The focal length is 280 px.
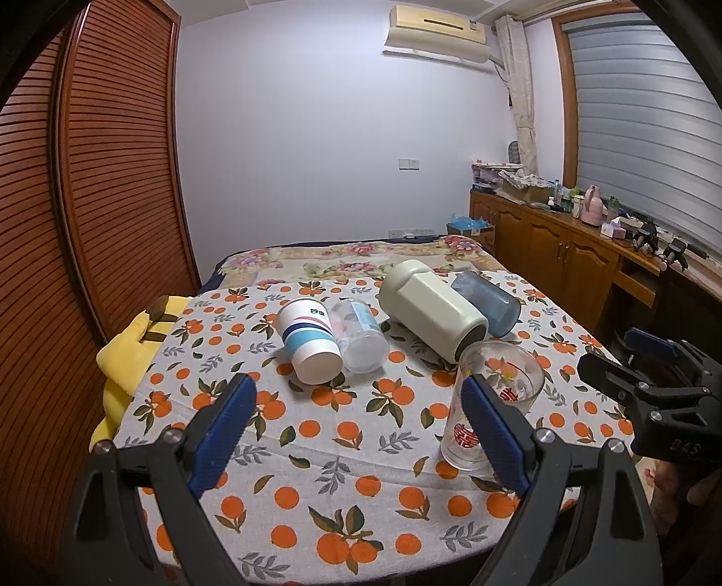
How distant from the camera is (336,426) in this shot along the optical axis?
0.25 m

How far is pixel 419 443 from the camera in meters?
0.23

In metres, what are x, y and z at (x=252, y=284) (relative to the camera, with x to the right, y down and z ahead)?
(-0.432, -0.036, 1.070)

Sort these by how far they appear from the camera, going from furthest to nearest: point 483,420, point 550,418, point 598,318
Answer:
1. point 598,318
2. point 550,418
3. point 483,420

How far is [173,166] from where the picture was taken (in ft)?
3.12

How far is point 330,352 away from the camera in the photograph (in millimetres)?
278

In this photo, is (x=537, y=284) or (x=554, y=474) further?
(x=537, y=284)

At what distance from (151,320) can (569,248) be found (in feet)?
6.07

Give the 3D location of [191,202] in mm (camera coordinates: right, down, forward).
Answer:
(-1366, -744, 1902)

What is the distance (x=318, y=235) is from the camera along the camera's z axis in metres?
2.25

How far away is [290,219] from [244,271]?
1.07 m

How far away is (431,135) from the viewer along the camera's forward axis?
1996 millimetres

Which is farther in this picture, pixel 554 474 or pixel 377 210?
pixel 377 210

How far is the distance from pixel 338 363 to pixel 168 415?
0.20m

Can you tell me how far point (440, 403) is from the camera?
26.9 centimetres

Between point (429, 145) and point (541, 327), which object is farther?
point (429, 145)

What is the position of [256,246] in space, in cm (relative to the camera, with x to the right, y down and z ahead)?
(-86.4, -38.5, 219.4)

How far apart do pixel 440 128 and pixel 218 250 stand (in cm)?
210.7

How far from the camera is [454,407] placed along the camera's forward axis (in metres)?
0.18

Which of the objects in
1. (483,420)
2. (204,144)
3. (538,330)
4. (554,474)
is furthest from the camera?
(204,144)

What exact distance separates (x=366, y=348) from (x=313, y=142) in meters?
2.03

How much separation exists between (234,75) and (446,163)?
1.88m

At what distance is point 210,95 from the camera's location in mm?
1526
